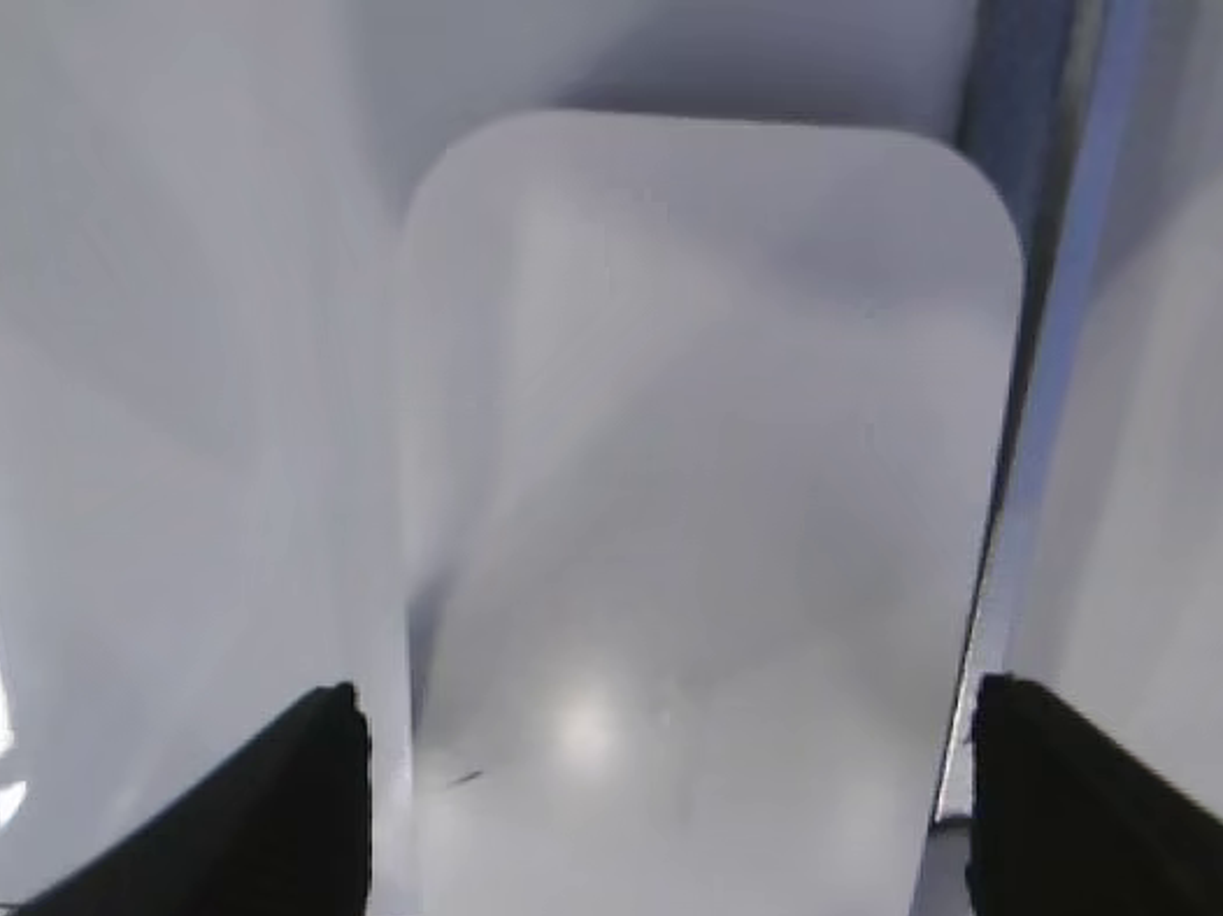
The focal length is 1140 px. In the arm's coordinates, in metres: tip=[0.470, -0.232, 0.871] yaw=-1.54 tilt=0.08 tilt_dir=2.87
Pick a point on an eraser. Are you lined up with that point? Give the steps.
Eraser: pixel (705, 584)
Spot straight below the gripper: (664, 708)
Error right in the image ≈ 0.004 m
Error up in the image ≈ 0.015 m
Image right, in the arm's axes = (cos(yaw), sin(yaw)) = (cos(-1.54), sin(-1.54)) = (0.031, -1.000)
Image up, in the arm's axes = (-sin(yaw), cos(yaw)) = (1.000, 0.031)
Move = error right × image right + error up × image up = 0.004 × (0.031, -1.000) + 0.015 × (1.000, 0.031) = (0.015, -0.004) m
Goal = tip + move = (0.470, -0.232) + (0.015, -0.004) = (0.485, -0.236) m
Length of the move = √(0.015² + (-0.004)²) = 0.016 m
Lined up (within 0.02 m)? 0.016 < 0.02, so yes
